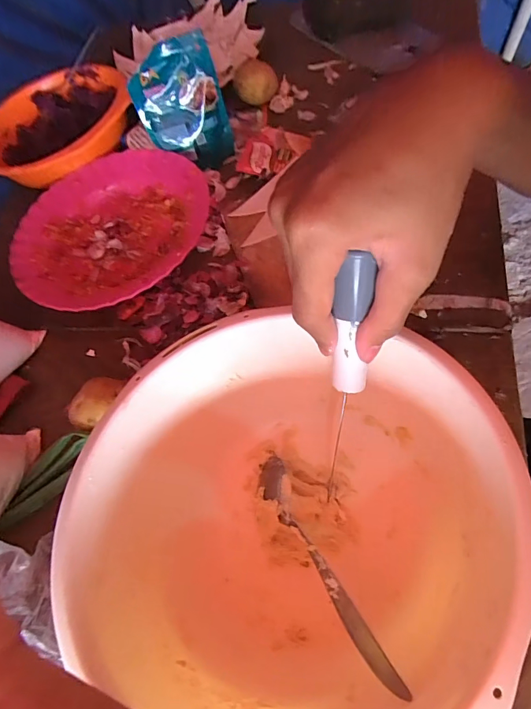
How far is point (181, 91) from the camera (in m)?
0.430
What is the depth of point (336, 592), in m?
0.240
